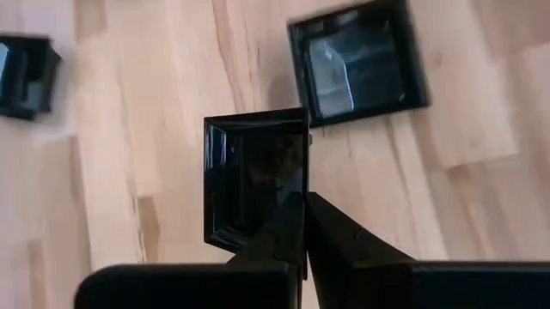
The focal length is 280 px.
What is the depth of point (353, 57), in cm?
14.9
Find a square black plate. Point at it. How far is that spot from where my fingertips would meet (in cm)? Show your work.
Where the fingertips would meet: at (306, 202), depth ≈ 10.9 cm
Square black plate: at (359, 76), depth ≈ 14.7 cm
Forward = object depth − fingertip depth = 14.7 − 10.9 = 3.8 cm
Right of the fingertips ≈ 3.2 cm
Down from the fingertips ≈ -6.0 cm
Straight-line distance = √(forward² + right² + down²) = √(3.8² + 3.2² + (-6.0)²) = 7.8 cm
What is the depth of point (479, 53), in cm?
14.2
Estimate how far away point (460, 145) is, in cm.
14.1
